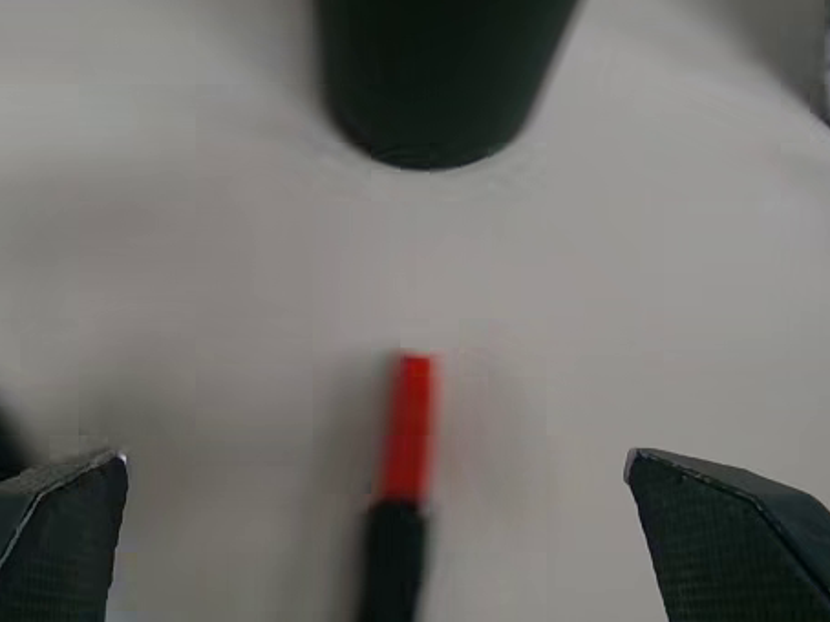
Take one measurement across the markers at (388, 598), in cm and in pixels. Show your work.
Actual size ≈ 1.3 cm
Endpoints: (359, 597), (421, 601)
Size in the image = √((421 − 359)² + (601 − 597)²) = 62 px
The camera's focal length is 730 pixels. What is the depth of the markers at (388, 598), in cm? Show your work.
Depth = focal length × actual size ÷ size in the image = 730 × 1.3 ÷ 62 = 15.3 cm
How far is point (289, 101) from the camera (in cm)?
20.3
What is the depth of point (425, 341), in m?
0.172
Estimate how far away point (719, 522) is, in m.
0.080
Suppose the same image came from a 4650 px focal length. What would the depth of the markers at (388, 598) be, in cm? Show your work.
Depth = focal length × actual size ÷ size in the image = 4650 × 1.3 ÷ 62 = 97.5 cm
